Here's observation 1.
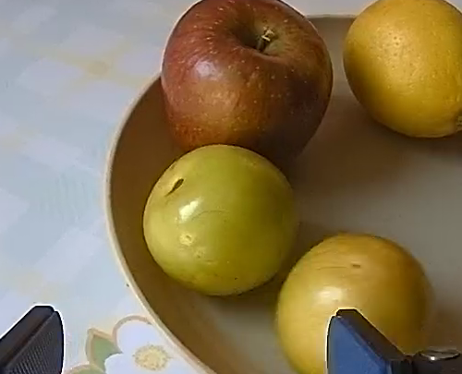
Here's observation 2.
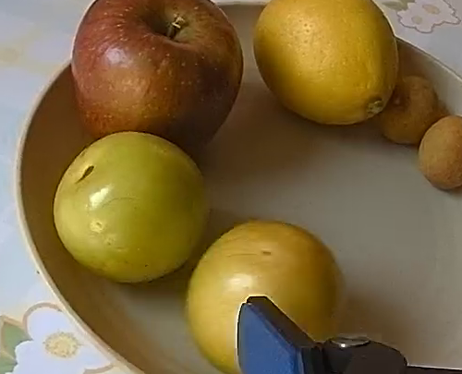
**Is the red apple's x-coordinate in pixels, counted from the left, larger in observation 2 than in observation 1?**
no

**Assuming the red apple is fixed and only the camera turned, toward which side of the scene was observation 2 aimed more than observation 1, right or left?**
right

